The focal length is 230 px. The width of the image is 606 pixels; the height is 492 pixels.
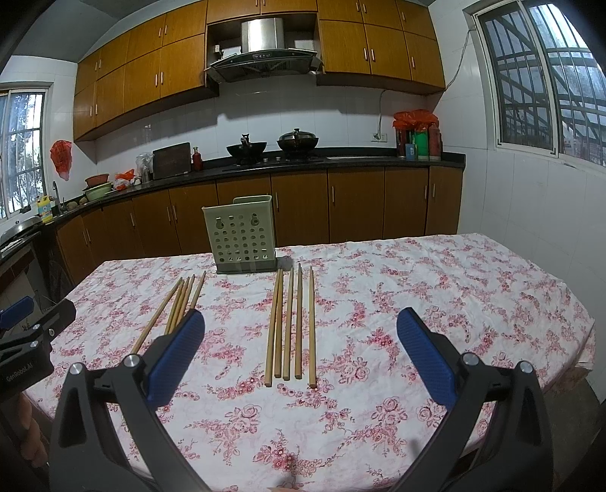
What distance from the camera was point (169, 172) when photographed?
73.53 inches

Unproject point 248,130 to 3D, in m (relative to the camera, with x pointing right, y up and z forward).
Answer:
(-0.470, 1.038, 1.861)

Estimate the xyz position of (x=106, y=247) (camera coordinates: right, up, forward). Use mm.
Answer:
(-1706, -3, 1516)

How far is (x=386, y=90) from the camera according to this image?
1.759 m

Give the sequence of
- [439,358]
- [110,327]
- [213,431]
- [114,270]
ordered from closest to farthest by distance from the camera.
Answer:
[439,358], [213,431], [110,327], [114,270]

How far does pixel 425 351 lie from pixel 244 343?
0.867ft

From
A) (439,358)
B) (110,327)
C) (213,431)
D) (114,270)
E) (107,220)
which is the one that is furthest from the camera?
(107,220)

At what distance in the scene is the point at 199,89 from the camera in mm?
1411

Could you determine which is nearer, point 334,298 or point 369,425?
point 369,425

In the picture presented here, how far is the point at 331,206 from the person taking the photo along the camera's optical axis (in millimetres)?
1606

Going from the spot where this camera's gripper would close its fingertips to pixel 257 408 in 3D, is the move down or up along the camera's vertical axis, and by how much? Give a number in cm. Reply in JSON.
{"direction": "down", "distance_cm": 13.4}

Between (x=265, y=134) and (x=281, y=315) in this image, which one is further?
(x=265, y=134)

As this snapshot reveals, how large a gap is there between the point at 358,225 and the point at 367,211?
0.125m

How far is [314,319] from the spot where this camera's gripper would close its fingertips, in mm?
214

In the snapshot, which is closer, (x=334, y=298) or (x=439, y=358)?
(x=439, y=358)

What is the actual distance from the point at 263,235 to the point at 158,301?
0.250m

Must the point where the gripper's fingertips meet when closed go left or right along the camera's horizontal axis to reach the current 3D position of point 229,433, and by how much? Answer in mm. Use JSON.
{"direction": "left", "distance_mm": 72}

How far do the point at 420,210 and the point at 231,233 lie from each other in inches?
64.34

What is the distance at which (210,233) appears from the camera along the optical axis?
17.25 inches

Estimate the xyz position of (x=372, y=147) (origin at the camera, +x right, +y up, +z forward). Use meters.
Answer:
(0.669, 0.940, 1.978)

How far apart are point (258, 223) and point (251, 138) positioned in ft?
5.785

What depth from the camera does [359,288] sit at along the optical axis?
402 mm

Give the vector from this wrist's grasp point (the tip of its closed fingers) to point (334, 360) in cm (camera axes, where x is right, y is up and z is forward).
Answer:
(3.9, -10.2, 12.7)

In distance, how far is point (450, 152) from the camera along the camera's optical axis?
165.3cm

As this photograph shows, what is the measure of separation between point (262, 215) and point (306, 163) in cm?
118.7

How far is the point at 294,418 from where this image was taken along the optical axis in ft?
0.617

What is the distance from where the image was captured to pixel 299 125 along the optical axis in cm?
187.3
